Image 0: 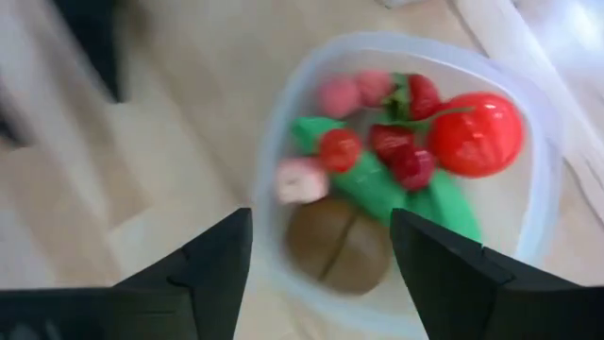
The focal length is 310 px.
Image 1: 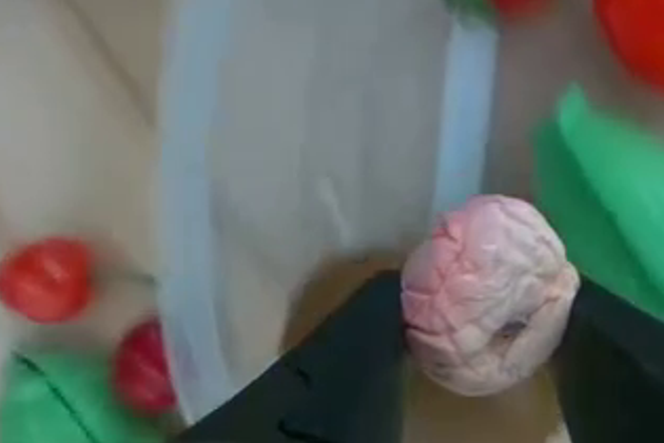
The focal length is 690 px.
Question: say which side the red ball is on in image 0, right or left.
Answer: right

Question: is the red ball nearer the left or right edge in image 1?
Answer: left

